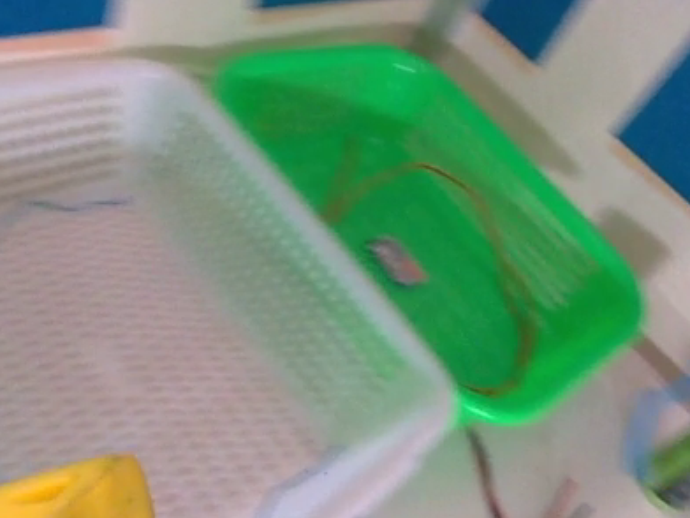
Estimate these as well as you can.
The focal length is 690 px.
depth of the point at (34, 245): 507 mm
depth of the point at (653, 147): 670 mm
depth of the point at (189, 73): 582 mm
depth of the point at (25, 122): 483 mm
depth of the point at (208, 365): 498 mm
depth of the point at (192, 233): 542 mm
